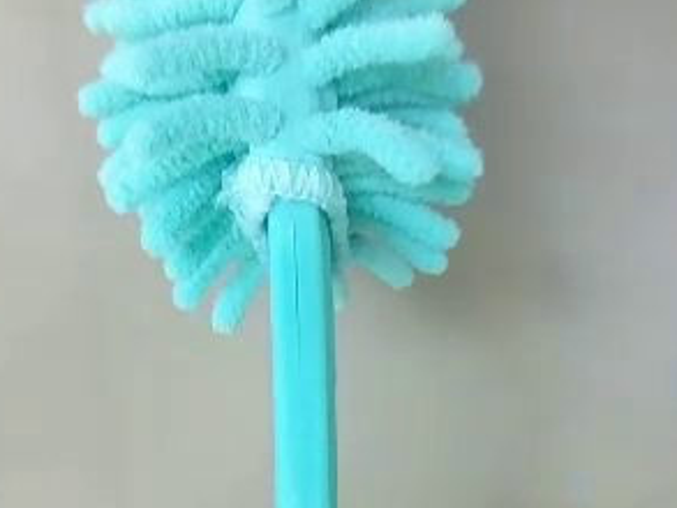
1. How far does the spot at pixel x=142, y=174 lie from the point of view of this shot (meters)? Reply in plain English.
The camera depth at the spot at pixel x=142, y=174 is 0.132 m.
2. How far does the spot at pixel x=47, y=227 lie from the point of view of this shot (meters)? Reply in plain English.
The camera depth at the spot at pixel x=47, y=227 is 0.361 m.
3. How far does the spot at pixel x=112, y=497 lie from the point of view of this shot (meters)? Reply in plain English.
The camera depth at the spot at pixel x=112, y=497 is 0.339 m.
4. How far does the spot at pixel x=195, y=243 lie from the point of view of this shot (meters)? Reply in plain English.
The camera depth at the spot at pixel x=195, y=243 is 0.143 m.
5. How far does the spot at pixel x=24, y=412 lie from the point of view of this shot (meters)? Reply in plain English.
The camera depth at the spot at pixel x=24, y=412 is 0.358 m.
